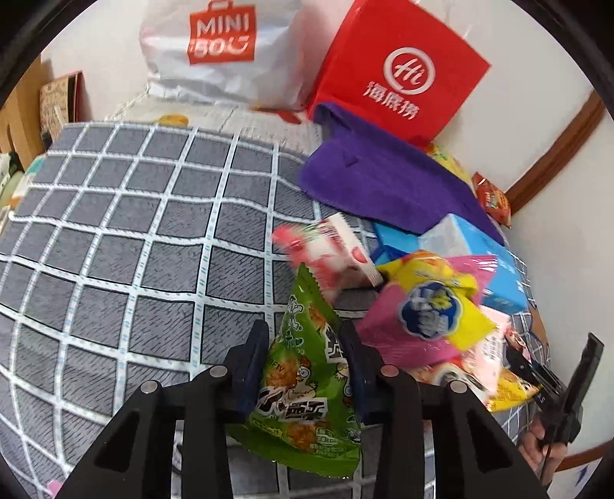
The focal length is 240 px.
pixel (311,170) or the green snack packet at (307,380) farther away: Pixel (311,170)
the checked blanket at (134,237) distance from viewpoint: 0.13 m
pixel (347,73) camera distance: 0.26 m
